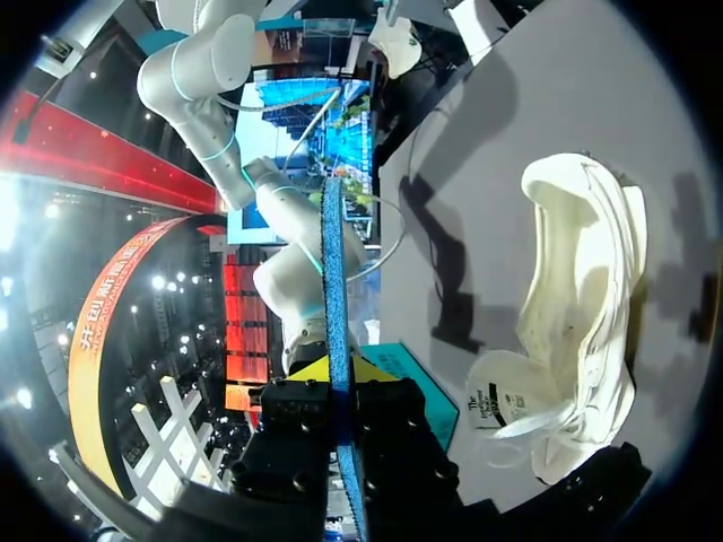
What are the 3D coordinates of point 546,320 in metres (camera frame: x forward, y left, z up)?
(0.138, -0.150, -0.039)

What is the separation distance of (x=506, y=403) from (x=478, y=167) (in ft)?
1.111

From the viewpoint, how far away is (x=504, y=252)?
0.281 meters

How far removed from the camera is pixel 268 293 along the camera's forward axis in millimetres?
325

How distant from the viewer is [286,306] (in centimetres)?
33.2

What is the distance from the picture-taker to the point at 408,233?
0.646 m

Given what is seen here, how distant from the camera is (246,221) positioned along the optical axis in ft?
6.892

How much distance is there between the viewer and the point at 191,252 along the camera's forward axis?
5.186m

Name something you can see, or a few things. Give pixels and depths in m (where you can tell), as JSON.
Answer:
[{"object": "shoe", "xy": [576, 329]}, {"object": "insole", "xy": [332, 271], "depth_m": 0.089}]

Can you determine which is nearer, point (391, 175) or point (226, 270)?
point (391, 175)

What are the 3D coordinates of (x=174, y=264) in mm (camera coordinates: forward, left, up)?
(4469, 4192, 129)

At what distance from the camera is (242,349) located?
6.092 metres

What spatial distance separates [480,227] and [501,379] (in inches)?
10.79

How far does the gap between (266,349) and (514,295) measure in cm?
693.0

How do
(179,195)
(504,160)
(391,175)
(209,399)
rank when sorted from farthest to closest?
1. (209,399)
2. (179,195)
3. (391,175)
4. (504,160)

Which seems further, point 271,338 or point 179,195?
point 271,338

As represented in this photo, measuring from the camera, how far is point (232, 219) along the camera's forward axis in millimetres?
2062

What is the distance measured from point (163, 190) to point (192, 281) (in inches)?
103.69
